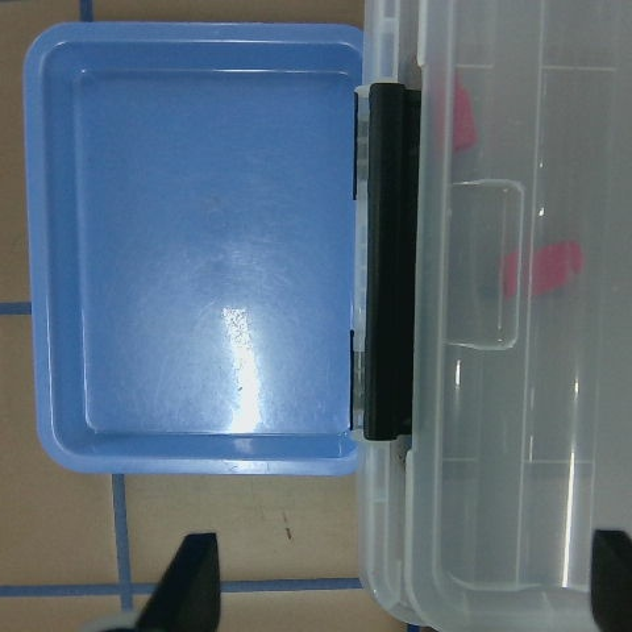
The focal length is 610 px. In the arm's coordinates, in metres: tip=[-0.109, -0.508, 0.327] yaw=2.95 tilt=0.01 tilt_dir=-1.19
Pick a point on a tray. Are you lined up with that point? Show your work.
Tray: at (202, 237)
Going straight down, the gripper lands at: (388, 402)
Offset right in the picture ≈ -0.139 m
Offset up in the picture ≈ 0.092 m
Picture right, in the arm's axes = (cos(yaw), sin(yaw)) = (cos(2.95), sin(2.95)) = (-0.982, 0.190)
Picture up, in the arm's axes = (-sin(yaw), cos(yaw)) = (-0.190, -0.982)
Move = offset right · picture right + offset up · picture up = -0.139 · (-0.982, 0.190) + 0.092 · (-0.190, -0.982) = (0.119, -0.117) m
New position = tip + move = (-0.109, -0.508) + (0.119, -0.117) = (0.010, -0.625) m
Distance to move = √(0.119² + (-0.117)²) = 0.167 m
Lined up (within 0.02 m)? 0.167 ≥ 0.02, so no
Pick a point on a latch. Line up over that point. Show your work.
Latch: at (385, 263)
Going straight down, the gripper lands at: (388, 402)
Offset right in the picture ≈ -0.002 m
Offset up in the picture ≈ 0.071 m
Picture right, in the arm's axes = (cos(yaw), sin(yaw)) = (cos(2.95), sin(2.95)) = (-0.982, 0.190)
Picture up, in the arm's axes = (-sin(yaw), cos(yaw)) = (-0.190, -0.982)
Move = offset right · picture right + offset up · picture up = -0.002 · (-0.982, 0.190) + 0.071 · (-0.190, -0.982) = (-0.012, -0.070) m
New position = tip + move = (-0.109, -0.508) + (-0.012, -0.070) = (-0.121, -0.578) m
Distance to move = √((-0.012)² + (-0.070)²) = 0.071 m
Lined up to begin with (within 0.02 m)? 0.071 ≥ 0.02, so no
